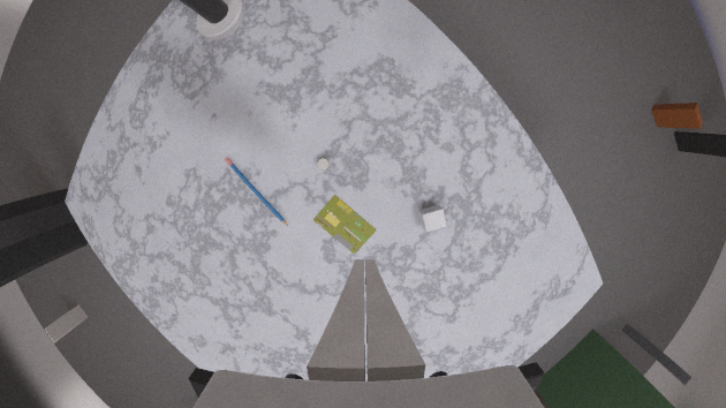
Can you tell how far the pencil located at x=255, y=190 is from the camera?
403 mm.
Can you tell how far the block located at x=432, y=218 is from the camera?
392 mm.
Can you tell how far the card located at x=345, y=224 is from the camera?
421 mm.
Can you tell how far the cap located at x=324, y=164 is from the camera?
388 mm.
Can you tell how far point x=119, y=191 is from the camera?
407 mm.
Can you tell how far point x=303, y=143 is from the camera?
397 mm.
